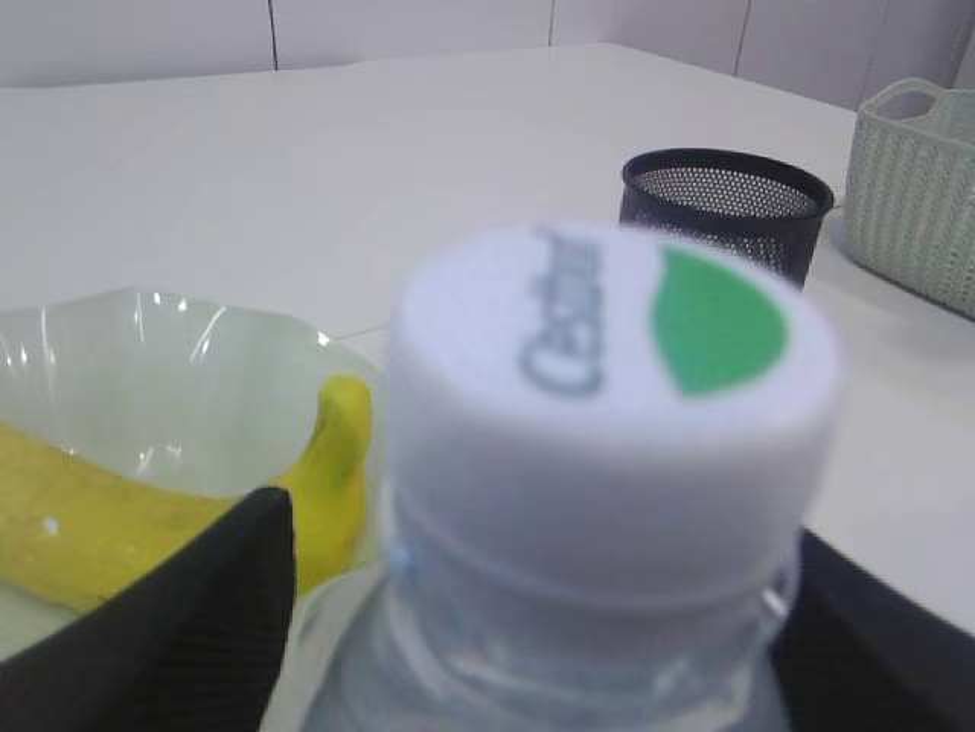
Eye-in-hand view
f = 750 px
Prompt: quick check: the yellow banana @ (86, 529) left or right of the tool tip
Response: left

Prompt: How far ahead of the fingertips, in the direction they point, is the yellow banana @ (86, 529) (m)?
Response: 0.086 metres

